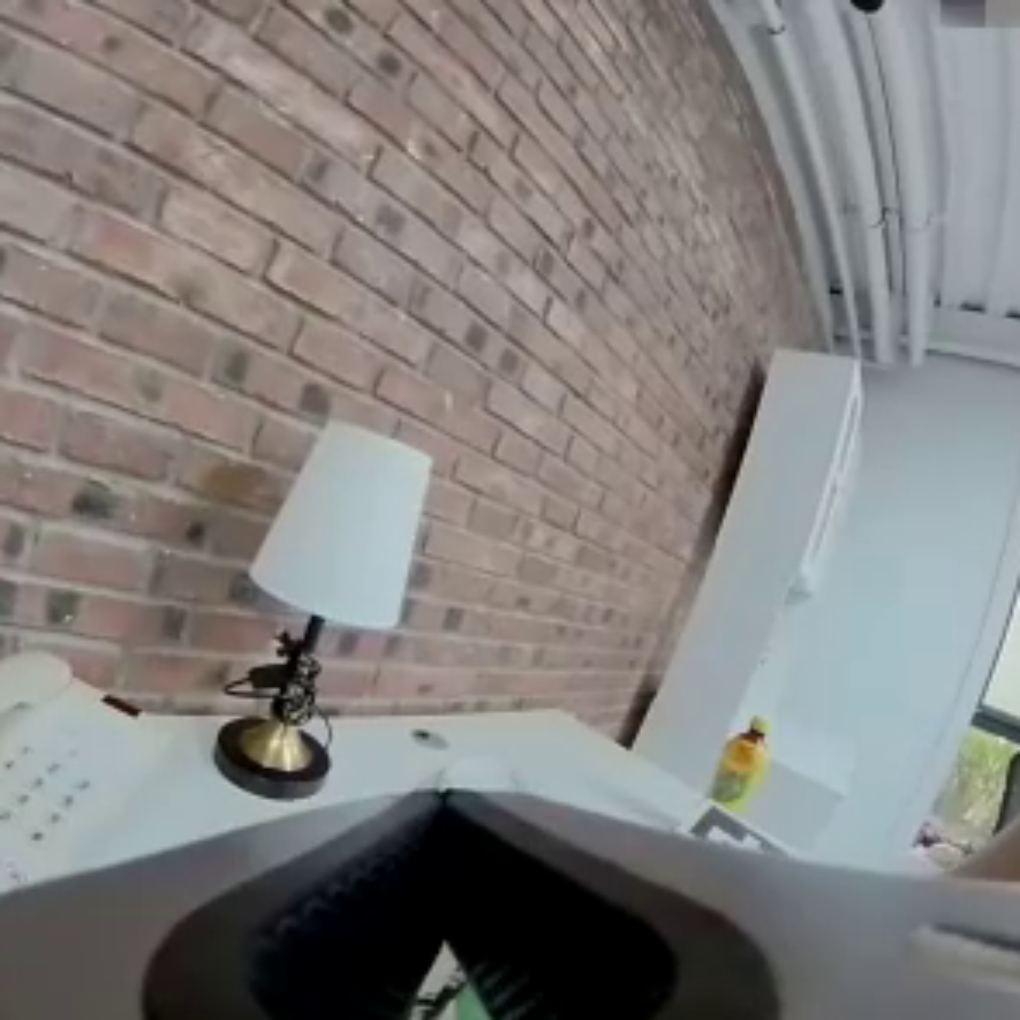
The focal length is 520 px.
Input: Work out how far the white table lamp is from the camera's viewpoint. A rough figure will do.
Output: Around 47 cm.
